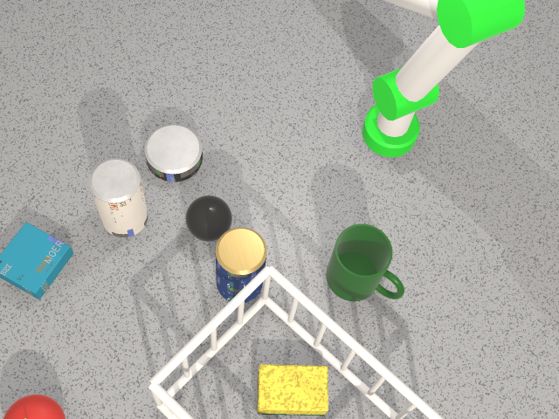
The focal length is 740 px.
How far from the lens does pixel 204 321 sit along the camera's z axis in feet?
3.385

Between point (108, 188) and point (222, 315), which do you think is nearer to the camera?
point (222, 315)

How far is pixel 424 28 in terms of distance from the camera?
1285 millimetres

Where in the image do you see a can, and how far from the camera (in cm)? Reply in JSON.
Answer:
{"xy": [239, 261], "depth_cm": 94.3}

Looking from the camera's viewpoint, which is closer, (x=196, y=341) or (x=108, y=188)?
(x=196, y=341)

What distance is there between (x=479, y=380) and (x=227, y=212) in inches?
16.48

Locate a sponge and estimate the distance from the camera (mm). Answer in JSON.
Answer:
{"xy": [293, 389], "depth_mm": 964}

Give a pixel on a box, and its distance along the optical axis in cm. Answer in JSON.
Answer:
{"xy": [32, 260], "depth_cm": 102.4}

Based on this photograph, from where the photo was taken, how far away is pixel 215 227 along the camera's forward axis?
103.5 cm

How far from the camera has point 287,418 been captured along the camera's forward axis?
982 millimetres

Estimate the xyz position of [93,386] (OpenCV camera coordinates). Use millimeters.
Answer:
(-246, 233, 984)

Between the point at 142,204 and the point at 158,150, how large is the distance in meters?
0.109

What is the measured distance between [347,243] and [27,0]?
68.2 cm

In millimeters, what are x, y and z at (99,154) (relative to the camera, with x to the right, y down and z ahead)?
(-274, -83, 1134)

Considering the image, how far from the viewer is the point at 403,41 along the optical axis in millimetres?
1269

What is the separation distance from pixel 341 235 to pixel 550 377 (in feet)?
1.173

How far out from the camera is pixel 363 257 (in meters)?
1.086

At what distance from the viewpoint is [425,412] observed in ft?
2.863

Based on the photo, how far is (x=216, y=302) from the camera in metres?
1.045

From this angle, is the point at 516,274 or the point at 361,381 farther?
the point at 516,274
